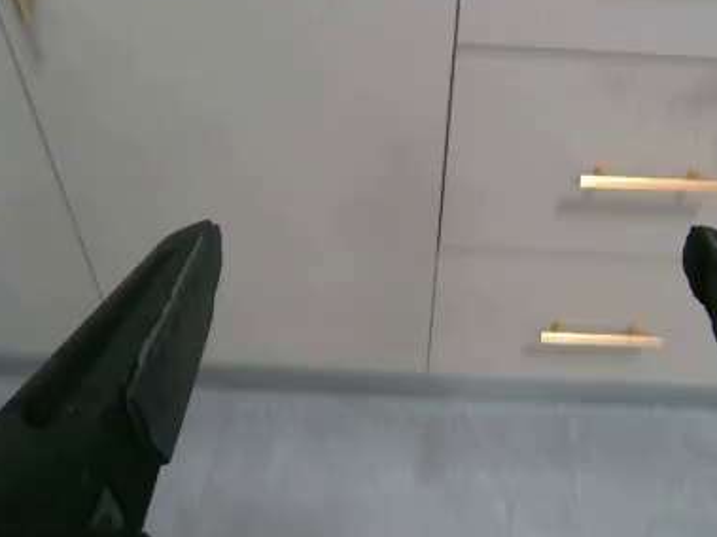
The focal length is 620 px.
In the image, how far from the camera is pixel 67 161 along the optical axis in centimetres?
68.2

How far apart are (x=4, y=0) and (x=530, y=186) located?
0.533 m

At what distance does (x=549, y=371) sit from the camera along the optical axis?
898 mm

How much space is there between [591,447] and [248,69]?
0.635m

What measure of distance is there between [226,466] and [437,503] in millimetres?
272

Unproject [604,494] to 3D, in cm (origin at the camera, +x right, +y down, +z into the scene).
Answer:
(31.1, 28.5, 75.8)

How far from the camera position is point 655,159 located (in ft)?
2.069

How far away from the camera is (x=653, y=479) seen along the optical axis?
77.2 centimetres

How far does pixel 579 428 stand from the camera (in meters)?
0.829

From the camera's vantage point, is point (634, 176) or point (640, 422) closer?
point (634, 176)

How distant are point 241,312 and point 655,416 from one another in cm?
59.3

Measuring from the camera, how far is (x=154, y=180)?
69.6 cm

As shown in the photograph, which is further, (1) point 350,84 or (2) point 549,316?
(2) point 549,316

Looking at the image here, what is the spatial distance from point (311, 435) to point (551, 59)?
1.816 ft

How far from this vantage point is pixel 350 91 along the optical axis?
0.604 metres

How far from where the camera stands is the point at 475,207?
695mm

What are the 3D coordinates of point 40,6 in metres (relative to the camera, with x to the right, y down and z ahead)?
(-0.281, -0.234, 0.567)

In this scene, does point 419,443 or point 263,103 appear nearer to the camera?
point 263,103

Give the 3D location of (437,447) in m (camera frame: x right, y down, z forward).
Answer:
(0.106, 0.235, 0.812)

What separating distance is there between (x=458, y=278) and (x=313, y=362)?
266mm

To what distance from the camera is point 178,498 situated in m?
0.776
